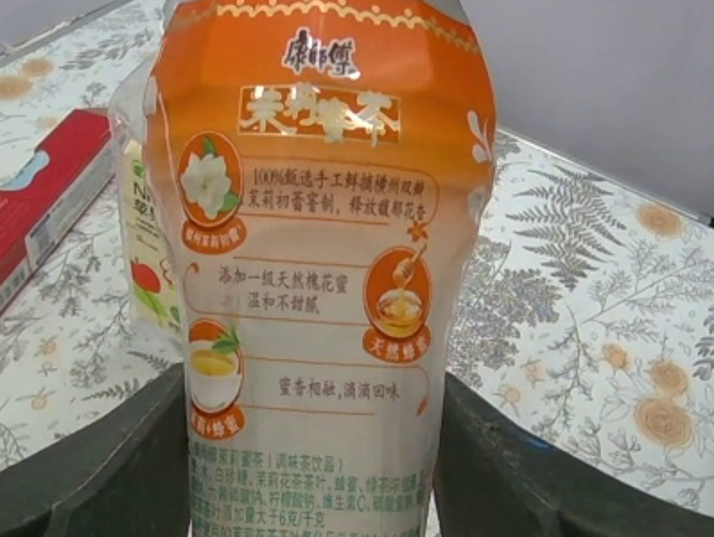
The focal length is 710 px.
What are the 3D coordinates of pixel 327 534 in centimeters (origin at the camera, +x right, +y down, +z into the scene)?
(-0.5, 4.2, 11.0)

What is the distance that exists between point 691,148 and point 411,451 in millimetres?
643

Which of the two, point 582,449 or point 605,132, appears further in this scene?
point 605,132

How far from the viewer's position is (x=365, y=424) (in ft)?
0.36

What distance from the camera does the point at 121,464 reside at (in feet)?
0.30

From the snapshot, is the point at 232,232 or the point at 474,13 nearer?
the point at 232,232

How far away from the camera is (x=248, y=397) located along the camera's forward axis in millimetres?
107

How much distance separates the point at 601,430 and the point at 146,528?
422 millimetres

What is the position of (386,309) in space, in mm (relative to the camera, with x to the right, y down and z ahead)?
(4, 6, 105)

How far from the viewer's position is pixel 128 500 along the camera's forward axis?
0.09 meters

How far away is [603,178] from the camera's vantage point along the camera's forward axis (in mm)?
663

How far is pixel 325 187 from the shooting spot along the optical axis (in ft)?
0.32

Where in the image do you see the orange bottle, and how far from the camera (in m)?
(325, 313), 0.104 m

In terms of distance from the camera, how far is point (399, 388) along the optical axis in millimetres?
109

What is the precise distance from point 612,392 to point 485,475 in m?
0.43

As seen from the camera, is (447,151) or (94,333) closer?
(447,151)

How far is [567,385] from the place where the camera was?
1.611ft

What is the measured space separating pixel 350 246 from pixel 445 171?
0.02 meters
